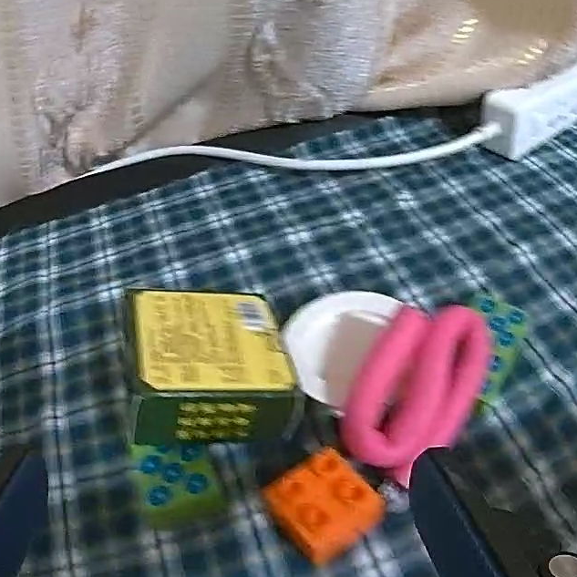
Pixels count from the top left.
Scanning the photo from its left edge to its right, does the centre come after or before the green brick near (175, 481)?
after

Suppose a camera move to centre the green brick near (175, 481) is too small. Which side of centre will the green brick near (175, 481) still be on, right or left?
left

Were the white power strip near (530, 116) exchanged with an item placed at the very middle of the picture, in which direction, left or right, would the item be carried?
right

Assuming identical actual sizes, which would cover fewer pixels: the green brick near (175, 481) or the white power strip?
the white power strip

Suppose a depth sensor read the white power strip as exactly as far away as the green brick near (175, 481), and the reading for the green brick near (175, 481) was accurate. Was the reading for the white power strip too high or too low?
too low

